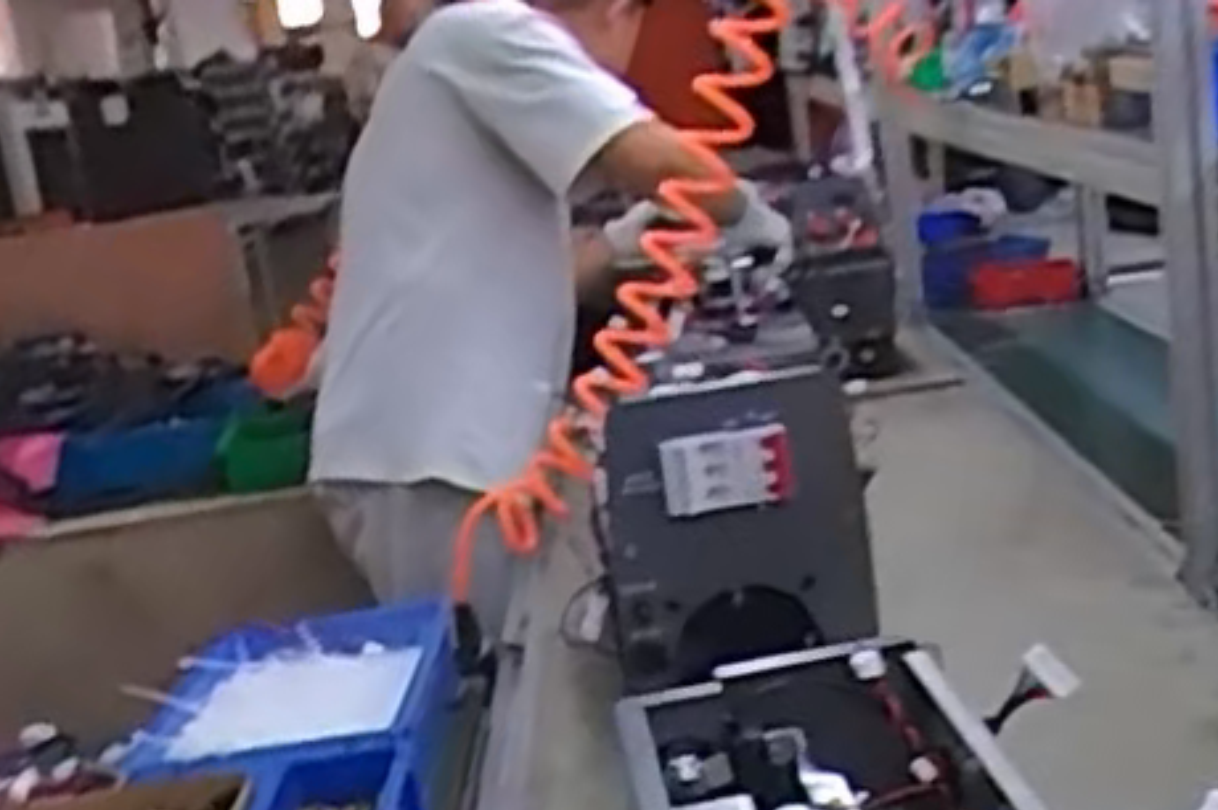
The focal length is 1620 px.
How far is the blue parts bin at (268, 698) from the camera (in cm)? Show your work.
Endpoints: (135, 734), (453, 688)
Real size ≈ 25.6 cm
Apparent size = sqrt((453 - 135)^2 + (734 - 688)^2) = 321 px
Distance from the camera = focal length * real size / apparent size = 1620 * 25.6 / 321 = 129.2 cm
